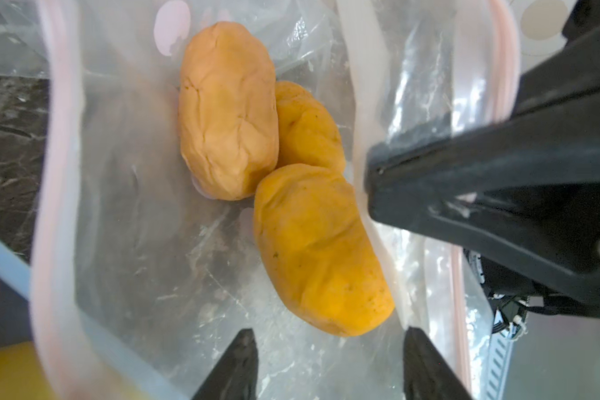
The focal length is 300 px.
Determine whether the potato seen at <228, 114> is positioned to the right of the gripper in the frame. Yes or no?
no

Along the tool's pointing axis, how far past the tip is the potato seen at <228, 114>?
7.0 cm

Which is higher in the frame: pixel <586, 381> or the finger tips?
the finger tips

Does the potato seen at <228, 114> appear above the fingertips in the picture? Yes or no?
yes

